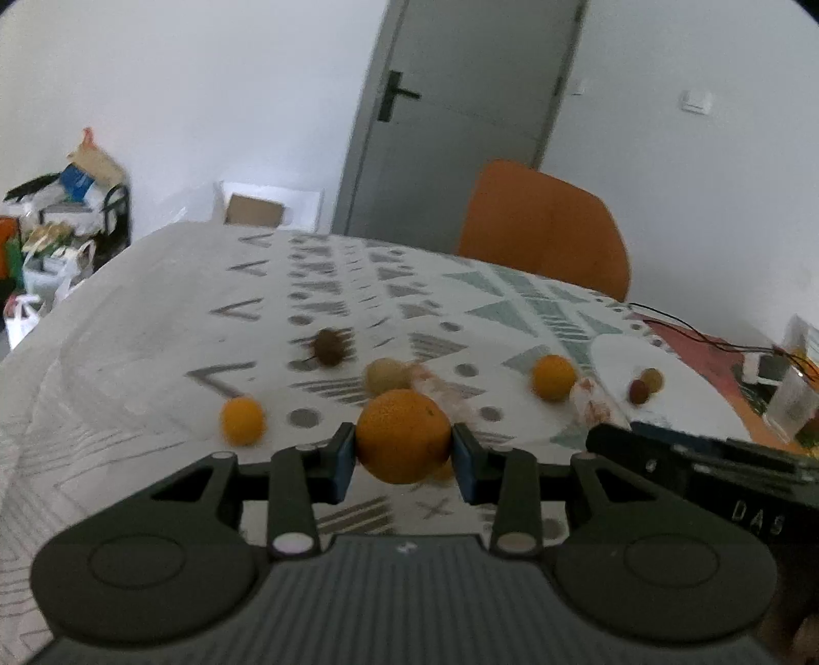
Which side edge, left or right, would the brown fruit seen at <638, 391> leave the frame through if it took the longest horizontal path out?
A. right
B. left
B. left
Sorting items by how far they are from the camera, farthest first, does the brown fruit seen at <638, 391> come after the orange seen at <402, 430>?
A. yes
B. no
B. no
To start with the rightmost of the two items in the image, which should the arm pick up, the orange seen at <402, 430> or the brown fruit seen at <638, 391>?
A. the brown fruit
B. the orange
A. the brown fruit
